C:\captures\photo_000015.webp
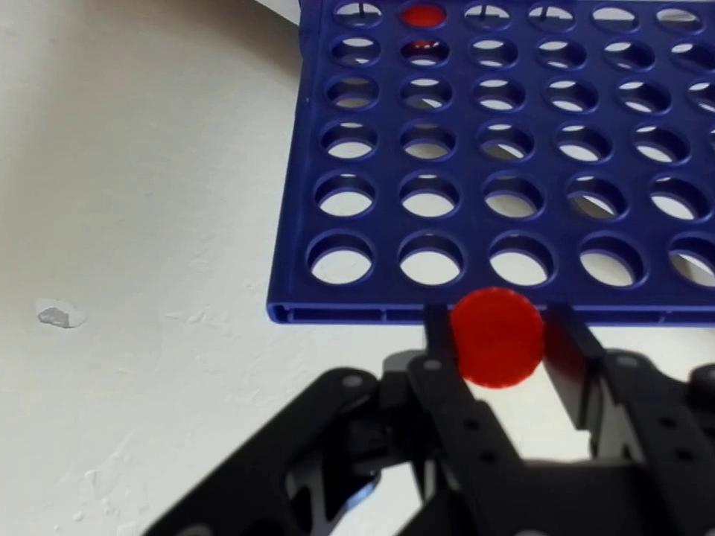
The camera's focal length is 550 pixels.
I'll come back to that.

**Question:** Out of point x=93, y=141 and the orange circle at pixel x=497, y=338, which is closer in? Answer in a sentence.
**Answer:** The closer one is the orange circle at pixel x=497, y=338.

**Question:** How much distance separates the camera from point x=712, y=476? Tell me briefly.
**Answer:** About 3.1 inches from the camera.

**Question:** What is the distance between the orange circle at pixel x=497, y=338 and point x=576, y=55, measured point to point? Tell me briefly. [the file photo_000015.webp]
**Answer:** 7.4 inches

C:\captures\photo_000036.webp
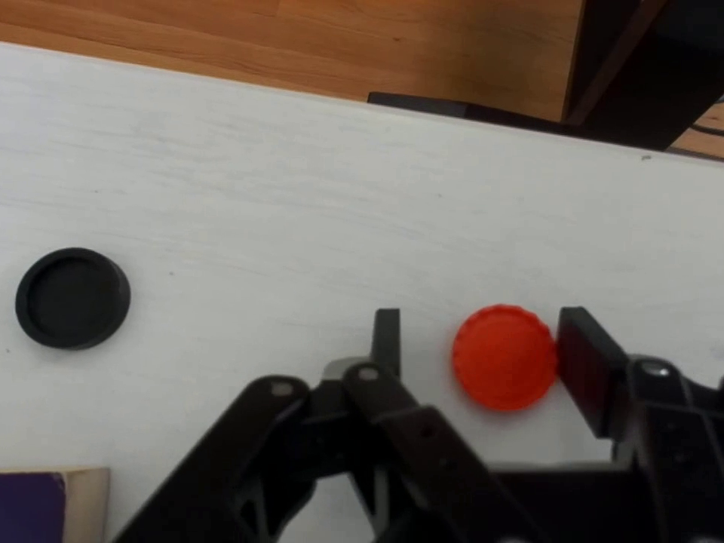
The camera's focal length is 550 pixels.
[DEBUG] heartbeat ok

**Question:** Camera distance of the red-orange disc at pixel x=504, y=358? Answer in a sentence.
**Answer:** Its depth is about 6.5 inches.

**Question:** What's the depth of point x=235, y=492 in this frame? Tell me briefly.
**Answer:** Depth: 3.5 inches.

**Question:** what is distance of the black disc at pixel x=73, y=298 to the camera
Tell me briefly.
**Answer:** 6.8 inches or so.

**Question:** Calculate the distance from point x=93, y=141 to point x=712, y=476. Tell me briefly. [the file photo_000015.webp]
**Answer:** Around 12.8 inches, point to point.

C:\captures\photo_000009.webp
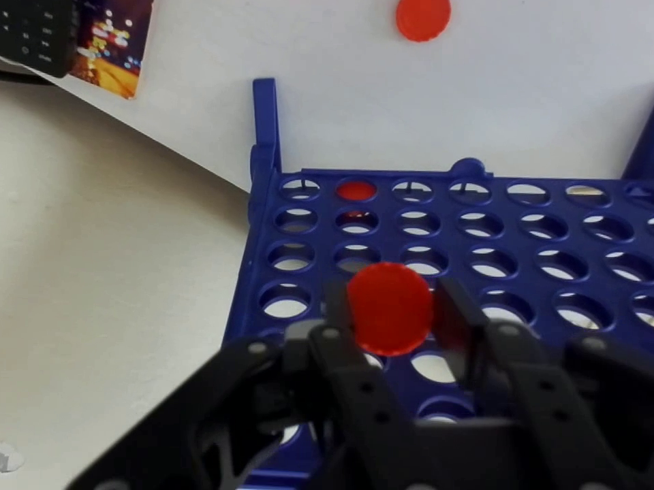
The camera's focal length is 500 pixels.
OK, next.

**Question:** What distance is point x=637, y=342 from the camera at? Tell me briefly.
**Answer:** Estimated at 8.7 inches.

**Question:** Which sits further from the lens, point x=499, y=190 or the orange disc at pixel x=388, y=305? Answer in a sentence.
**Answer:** The more distant is point x=499, y=190.

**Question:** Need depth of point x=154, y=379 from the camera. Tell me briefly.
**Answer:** Somewhere near 12.0 inches.

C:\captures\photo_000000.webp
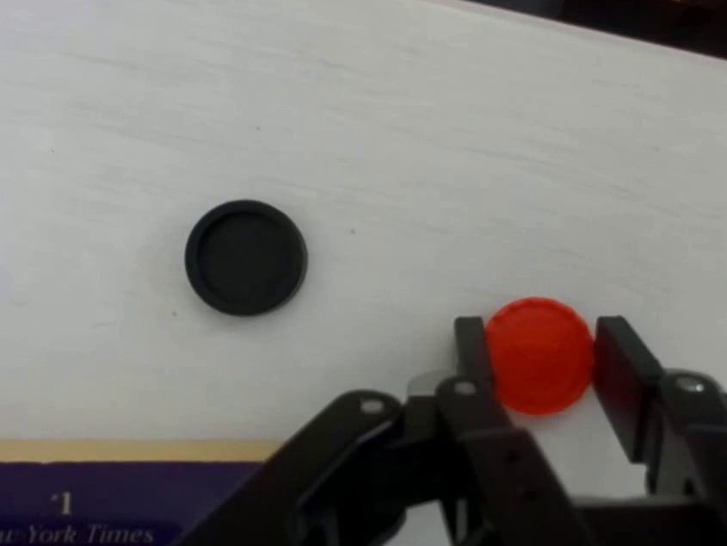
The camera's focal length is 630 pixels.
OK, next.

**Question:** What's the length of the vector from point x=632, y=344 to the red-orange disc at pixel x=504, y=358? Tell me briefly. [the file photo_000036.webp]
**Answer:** roughly 1.7 inches

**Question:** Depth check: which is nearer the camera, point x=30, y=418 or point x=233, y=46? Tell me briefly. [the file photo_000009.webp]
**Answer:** Point x=30, y=418, I think.

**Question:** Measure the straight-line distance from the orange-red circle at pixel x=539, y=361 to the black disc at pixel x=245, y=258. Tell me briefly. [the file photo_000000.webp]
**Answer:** Somewhere around 3.3 inches.

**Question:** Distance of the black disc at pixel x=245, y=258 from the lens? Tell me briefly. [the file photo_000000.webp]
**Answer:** 6.9 inches from the camera.

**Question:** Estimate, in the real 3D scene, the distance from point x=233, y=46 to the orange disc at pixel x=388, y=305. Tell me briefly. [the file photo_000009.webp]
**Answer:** Looks like 8.8 inches.

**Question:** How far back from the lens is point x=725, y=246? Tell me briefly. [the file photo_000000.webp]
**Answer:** Approximately 6.8 inches.

